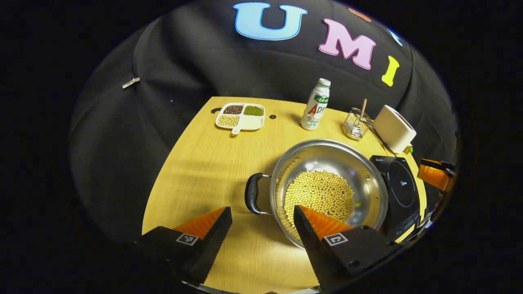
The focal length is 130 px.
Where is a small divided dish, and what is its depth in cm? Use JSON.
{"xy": [249, 121], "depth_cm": 41.2}
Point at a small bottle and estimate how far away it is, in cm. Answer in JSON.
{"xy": [318, 98], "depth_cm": 33.7}
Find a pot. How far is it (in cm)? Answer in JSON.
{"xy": [318, 154], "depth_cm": 29.9}
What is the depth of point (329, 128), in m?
0.460
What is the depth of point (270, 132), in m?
0.412
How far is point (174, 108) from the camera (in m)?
0.559
